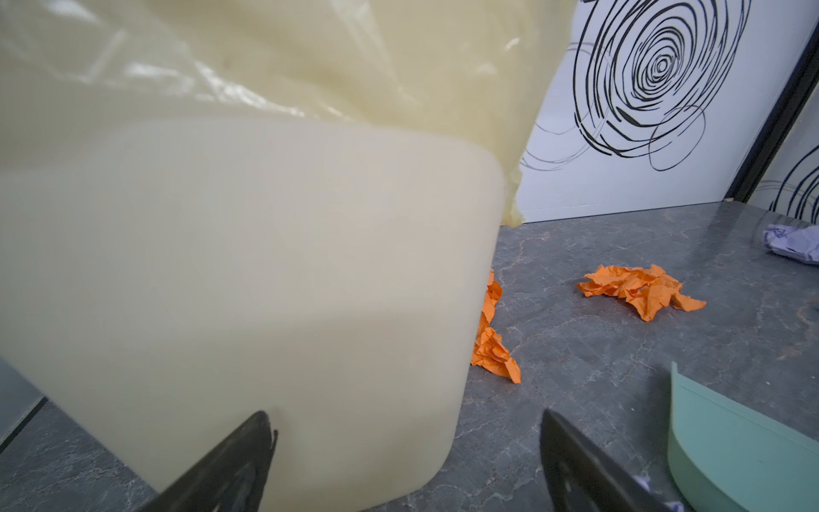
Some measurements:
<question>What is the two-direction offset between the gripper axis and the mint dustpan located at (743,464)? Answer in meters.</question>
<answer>right: 0.243 m, down: 0.126 m</answer>
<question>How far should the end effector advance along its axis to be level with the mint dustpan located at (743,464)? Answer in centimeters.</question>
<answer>~5.7 cm</answer>
